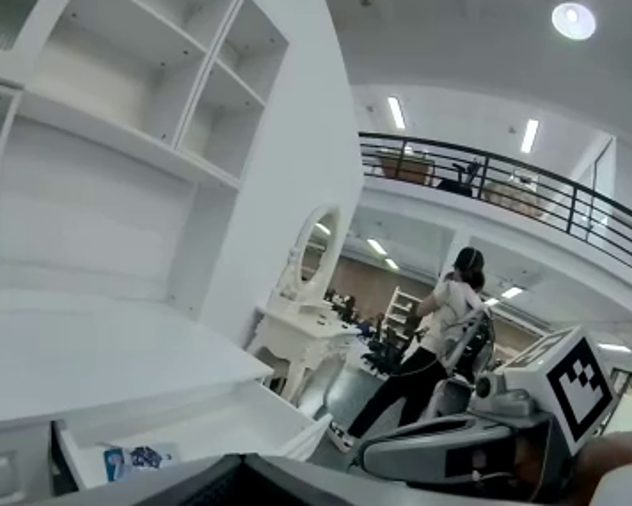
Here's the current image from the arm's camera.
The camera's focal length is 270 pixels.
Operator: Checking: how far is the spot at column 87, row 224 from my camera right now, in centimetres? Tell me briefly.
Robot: The camera sees the spot at column 87, row 224 at a depth of 68.0 centimetres.
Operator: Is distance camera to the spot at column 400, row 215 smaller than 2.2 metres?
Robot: no
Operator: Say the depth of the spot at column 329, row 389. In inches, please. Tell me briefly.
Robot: From the lens, the spot at column 329, row 389 is about 88.3 inches away.
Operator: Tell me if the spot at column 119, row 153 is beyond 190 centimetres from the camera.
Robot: no
